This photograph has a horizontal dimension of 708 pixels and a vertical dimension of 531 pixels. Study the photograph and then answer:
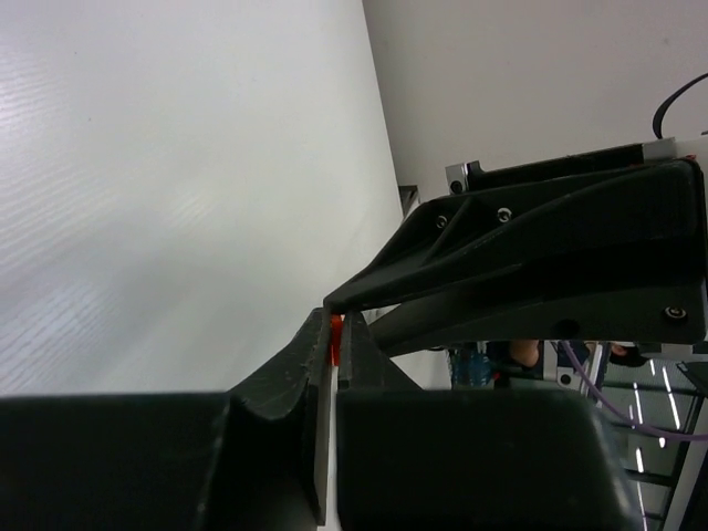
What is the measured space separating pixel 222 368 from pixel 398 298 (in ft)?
0.880

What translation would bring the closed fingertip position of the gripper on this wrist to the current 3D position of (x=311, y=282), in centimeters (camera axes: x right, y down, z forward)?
(-4.9, 0.1, 36.6)

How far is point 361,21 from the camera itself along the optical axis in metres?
0.646

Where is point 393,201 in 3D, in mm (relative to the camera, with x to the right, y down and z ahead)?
(64, -116, 788)

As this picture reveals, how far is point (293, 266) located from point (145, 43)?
0.820 ft

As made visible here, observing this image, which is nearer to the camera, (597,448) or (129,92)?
(597,448)

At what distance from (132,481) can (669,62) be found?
2.709 feet

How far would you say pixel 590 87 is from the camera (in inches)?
26.84

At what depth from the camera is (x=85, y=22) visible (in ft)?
0.844

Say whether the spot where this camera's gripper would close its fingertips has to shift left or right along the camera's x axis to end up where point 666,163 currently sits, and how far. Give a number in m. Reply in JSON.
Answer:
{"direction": "right", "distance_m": 0.102}

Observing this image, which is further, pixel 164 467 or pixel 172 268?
pixel 172 268

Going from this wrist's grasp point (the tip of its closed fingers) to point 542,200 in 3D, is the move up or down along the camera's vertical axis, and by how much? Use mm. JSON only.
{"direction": "up", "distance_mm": 43}

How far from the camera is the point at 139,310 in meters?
0.294

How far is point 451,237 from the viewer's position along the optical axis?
17.2 cm

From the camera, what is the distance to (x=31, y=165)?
231mm

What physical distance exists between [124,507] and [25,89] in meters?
0.279

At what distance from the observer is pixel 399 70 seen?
0.757 m

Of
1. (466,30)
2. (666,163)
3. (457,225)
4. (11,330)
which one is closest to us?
(666,163)

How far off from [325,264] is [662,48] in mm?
580

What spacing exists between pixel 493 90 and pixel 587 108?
15.4cm

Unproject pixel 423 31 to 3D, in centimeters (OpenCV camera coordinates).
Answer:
(10.7, -38.6, 70.8)

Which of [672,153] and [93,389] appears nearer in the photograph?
[672,153]

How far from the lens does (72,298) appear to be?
9.92 inches

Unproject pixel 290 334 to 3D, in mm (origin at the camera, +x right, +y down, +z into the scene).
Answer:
(-74, 75, 472)

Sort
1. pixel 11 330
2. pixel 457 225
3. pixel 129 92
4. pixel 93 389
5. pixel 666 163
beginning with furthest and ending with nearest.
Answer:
pixel 129 92 > pixel 93 389 > pixel 11 330 > pixel 457 225 > pixel 666 163

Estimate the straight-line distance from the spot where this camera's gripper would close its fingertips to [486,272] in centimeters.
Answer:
5.4

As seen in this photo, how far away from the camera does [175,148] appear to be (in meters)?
0.322
